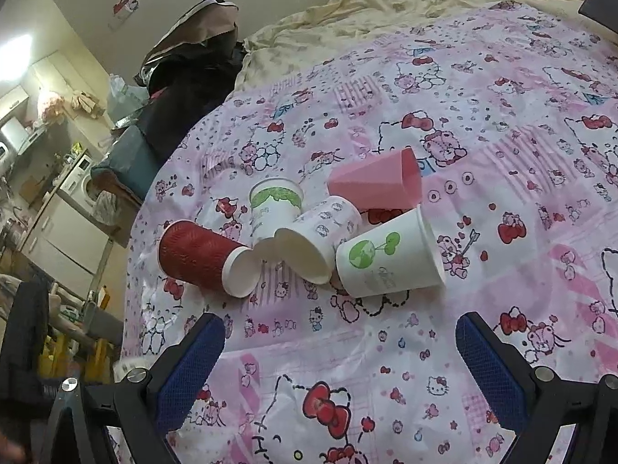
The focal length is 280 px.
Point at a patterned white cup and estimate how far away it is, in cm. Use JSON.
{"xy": [306, 245], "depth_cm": 24.9}
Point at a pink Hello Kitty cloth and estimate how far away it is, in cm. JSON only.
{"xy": [573, 221], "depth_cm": 19.6}
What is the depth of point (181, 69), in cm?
89.0
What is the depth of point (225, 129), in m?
0.627
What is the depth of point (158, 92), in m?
0.856
